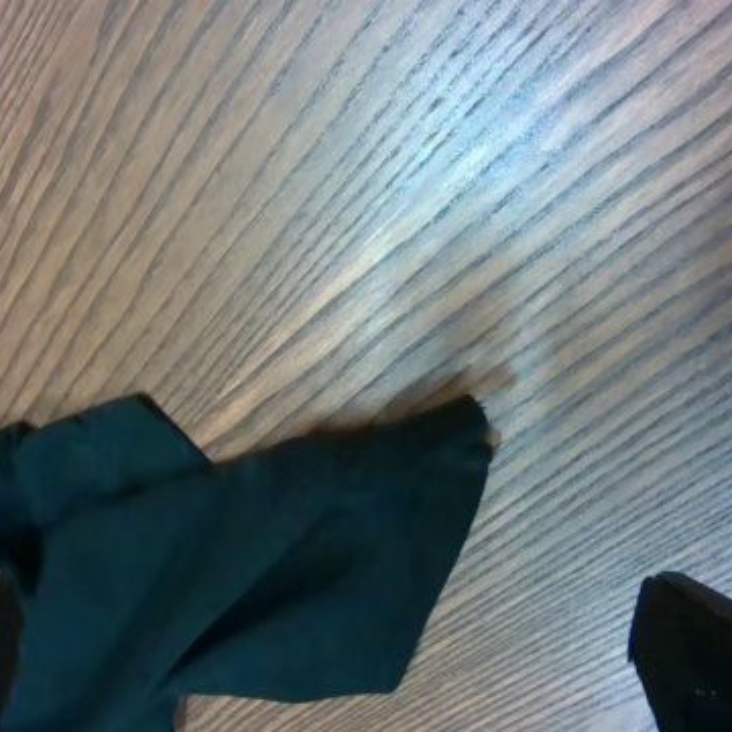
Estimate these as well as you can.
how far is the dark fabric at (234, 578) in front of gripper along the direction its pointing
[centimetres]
10.6
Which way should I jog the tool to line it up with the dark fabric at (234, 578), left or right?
left
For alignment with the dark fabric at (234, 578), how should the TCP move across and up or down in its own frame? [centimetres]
3.2 to the left, 9.2 down
